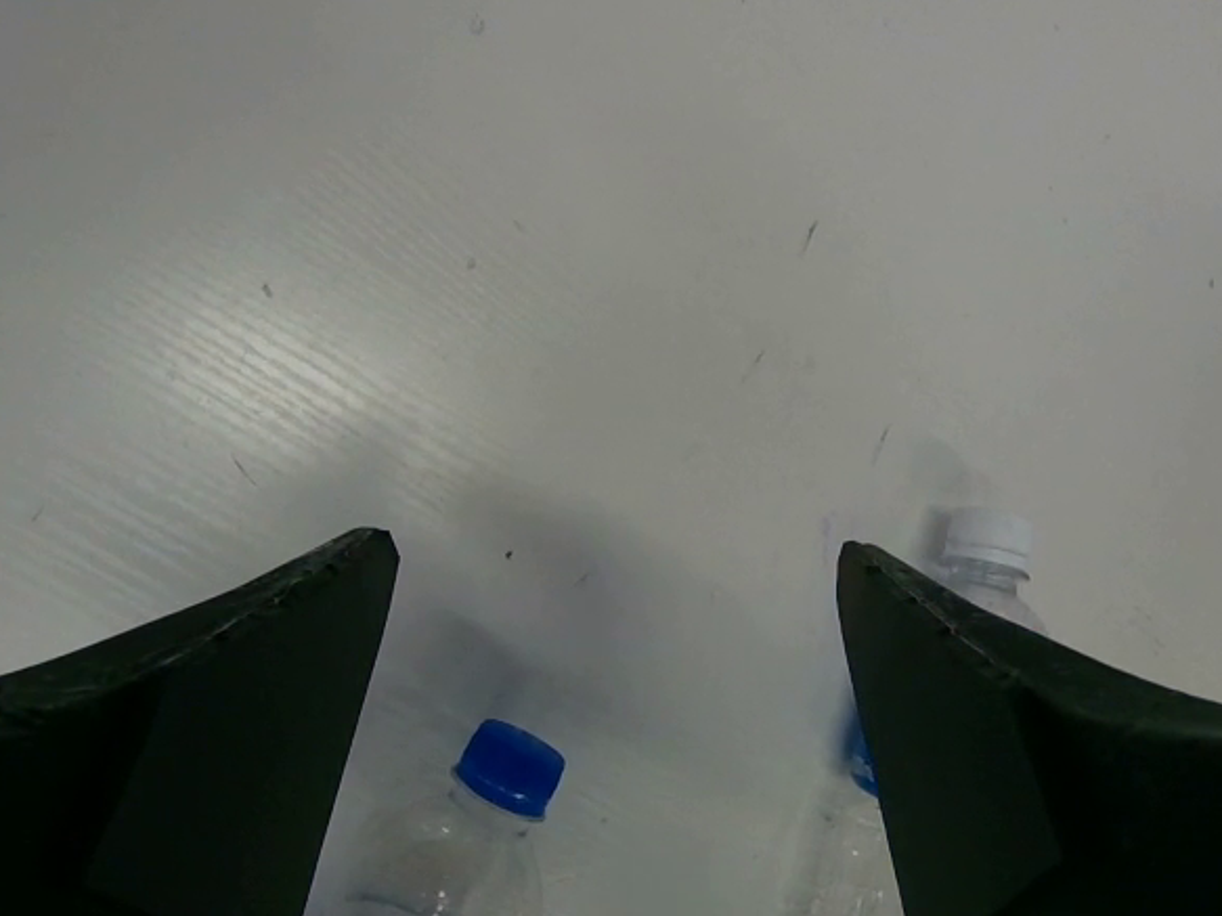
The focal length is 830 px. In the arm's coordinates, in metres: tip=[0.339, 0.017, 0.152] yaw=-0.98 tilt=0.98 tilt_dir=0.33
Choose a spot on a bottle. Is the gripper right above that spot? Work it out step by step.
Bottle: at (445, 883)
Where the gripper would land: (479, 530)
Offset right in the image ~ -0.009 m
Offset up in the image ~ -0.117 m
Image right, in the arm's axes = (cos(yaw), sin(yaw)) = (cos(-0.98), sin(-0.98)) = (0.557, -0.830)
Image up, in the arm's axes = (-sin(yaw), cos(yaw)) = (0.830, 0.557)
Move = offset right * image right + offset up * image up = -0.009 * (0.557, -0.830) + (-0.117) * (0.830, 0.557) = (-0.102, -0.058) m
Target = tip + move = (0.339, 0.017) + (-0.102, -0.058) = (0.237, -0.041) m
Distance to move = sqrt((-0.102)**2 + (-0.058)**2) = 0.117 m
Lined up (within 0.02 m)? 0.117 >= 0.02, so no
